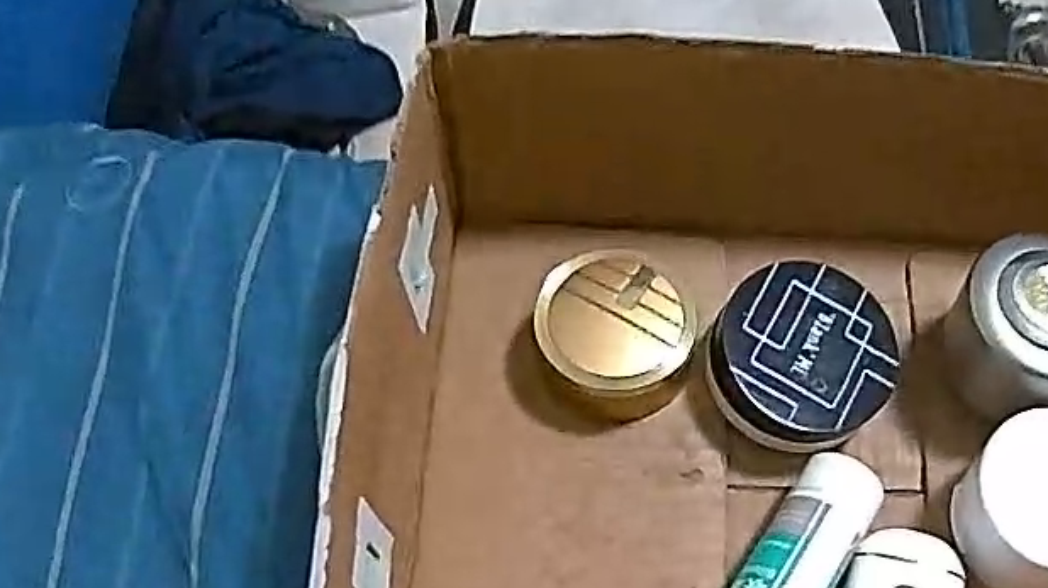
Operator: Would shoving the white jar rightward bring it closer to the middle of the picture?
Robot: No
Operator: Would swinging the camera right bring the silver puck light closer to the middle of the image?
Robot: Yes
Operator: If the silver puck light were pushed directly toward the centre of the photo, which way would it move in the image, left or right?
Robot: Left
